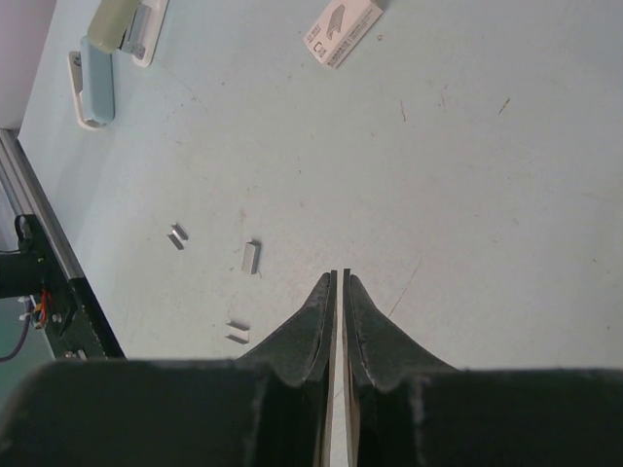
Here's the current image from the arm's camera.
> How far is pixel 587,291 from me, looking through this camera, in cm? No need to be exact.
Approximately 21 cm.
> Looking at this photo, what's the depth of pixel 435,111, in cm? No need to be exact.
27 cm from the camera.
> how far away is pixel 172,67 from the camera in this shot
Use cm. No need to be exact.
Pixel 172,67 sits about 45 cm away.
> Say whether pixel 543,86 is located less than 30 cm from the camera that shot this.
yes
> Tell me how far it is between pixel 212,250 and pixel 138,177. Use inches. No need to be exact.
I get 6 in.
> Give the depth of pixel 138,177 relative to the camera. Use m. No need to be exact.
I'd say 0.50 m.
